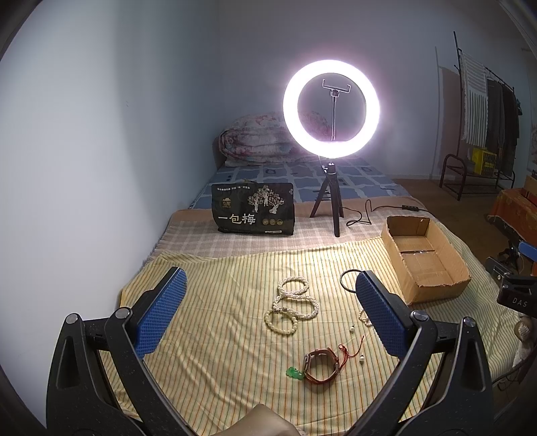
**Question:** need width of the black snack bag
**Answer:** 5.7 in

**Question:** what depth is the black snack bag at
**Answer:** 22.7 in

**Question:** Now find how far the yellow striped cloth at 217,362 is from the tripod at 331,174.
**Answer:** 20.5 in

